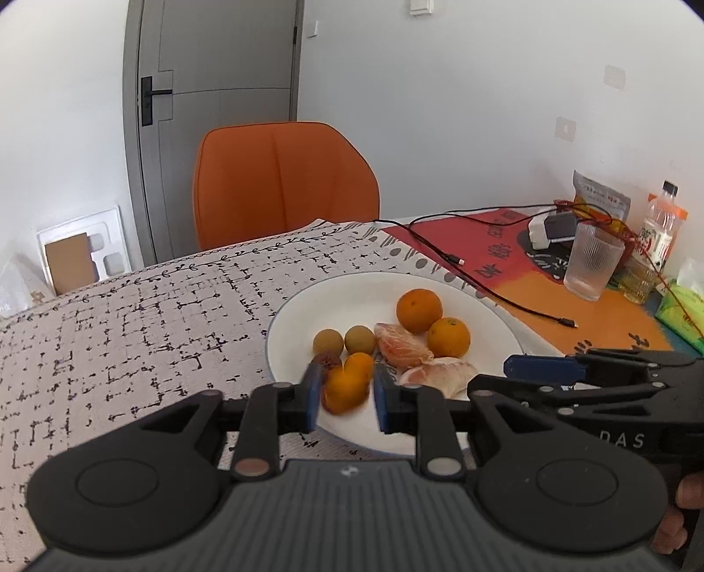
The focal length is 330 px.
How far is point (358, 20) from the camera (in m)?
0.967
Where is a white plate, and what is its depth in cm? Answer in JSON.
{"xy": [341, 302], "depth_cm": 30.3}
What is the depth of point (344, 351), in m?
0.269
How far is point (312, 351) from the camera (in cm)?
26.1
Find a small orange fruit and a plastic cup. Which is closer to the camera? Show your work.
Small orange fruit: at (448, 336), depth ≈ 25.9 cm
Plastic cup: at (597, 251), depth ≈ 36.3 cm
Comparison: 25.9 < 36.3
Closer: small orange fruit
